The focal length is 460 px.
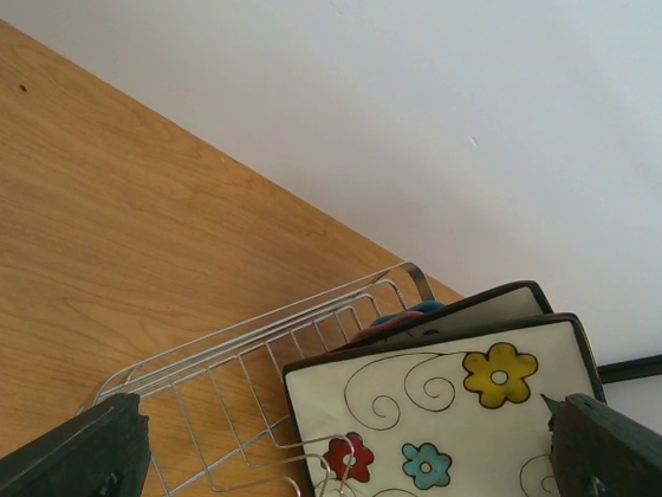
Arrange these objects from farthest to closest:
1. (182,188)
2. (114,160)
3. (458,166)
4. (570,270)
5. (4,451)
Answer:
(570,270)
(458,166)
(182,188)
(114,160)
(4,451)

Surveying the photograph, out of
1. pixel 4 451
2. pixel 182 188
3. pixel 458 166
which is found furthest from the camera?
pixel 458 166

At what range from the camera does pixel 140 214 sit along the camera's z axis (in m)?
0.38

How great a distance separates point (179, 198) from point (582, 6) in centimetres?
34.7

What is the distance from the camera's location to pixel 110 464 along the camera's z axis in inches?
3.20

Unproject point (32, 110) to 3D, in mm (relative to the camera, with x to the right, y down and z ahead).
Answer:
(-224, -103, 351)

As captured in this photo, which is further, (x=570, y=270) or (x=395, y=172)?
(x=570, y=270)

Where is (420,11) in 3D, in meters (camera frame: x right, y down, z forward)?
(0.064, -0.170, 0.331)

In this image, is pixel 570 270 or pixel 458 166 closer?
pixel 458 166

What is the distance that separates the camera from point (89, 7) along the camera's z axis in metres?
0.35

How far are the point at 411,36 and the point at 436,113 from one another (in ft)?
0.26

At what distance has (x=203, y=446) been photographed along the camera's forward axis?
0.34 meters

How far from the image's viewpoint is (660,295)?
0.66 m

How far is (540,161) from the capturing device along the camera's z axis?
0.44 metres

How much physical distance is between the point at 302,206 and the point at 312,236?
1.40 inches

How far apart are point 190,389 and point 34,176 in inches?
7.54

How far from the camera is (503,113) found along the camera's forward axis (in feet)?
1.31

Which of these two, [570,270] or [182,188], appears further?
[570,270]

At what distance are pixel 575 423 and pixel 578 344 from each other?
0.23 metres

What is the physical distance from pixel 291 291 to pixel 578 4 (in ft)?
1.10

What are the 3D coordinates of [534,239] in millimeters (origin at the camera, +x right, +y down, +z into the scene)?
(249, -11, 557)

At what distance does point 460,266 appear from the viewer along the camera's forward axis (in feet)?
2.04

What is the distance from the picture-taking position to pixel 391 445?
1.093ft
